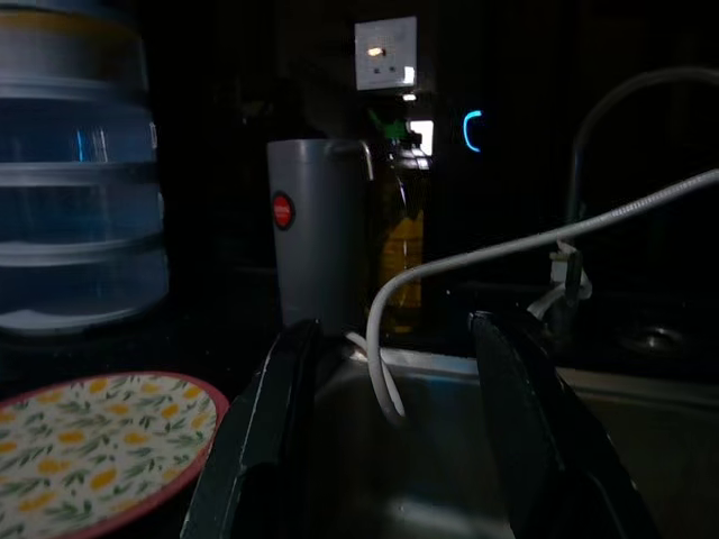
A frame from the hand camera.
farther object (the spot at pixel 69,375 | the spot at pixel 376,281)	the spot at pixel 376,281
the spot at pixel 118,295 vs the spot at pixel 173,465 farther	the spot at pixel 118,295
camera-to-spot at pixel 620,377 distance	50.8 centimetres
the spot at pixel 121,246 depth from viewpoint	61.5 centimetres
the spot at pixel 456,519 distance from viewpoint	56.8 centimetres
